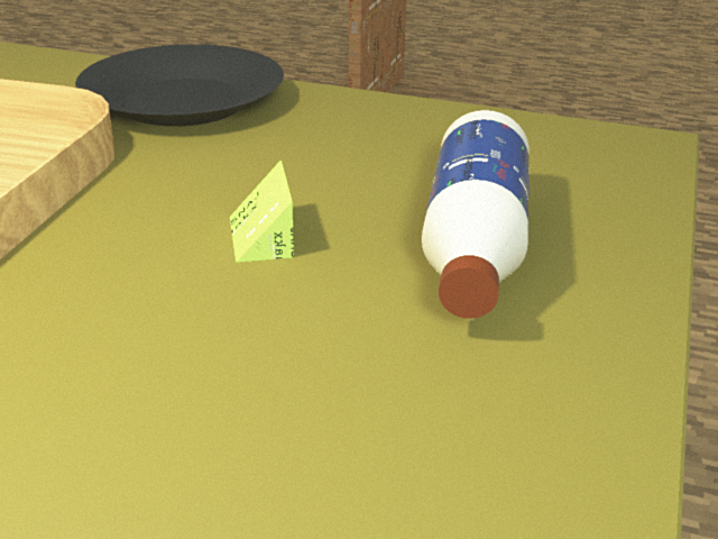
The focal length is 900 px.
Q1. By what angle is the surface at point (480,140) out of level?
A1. Approximately 5 degrees

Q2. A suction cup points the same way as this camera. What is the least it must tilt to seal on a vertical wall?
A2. Approximately 32 degrees

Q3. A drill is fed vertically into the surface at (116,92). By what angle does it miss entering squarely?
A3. Approximately 26 degrees

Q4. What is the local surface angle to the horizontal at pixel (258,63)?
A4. Approximately 32 degrees

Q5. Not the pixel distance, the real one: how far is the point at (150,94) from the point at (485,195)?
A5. Approximately 375 mm

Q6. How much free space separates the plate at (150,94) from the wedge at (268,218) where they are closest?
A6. Approximately 125 mm

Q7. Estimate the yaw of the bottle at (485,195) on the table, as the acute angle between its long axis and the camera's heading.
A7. Approximately 9 degrees

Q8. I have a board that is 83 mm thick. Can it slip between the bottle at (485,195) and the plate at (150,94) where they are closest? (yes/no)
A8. Yes

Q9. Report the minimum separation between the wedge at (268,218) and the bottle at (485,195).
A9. Approximately 76 mm

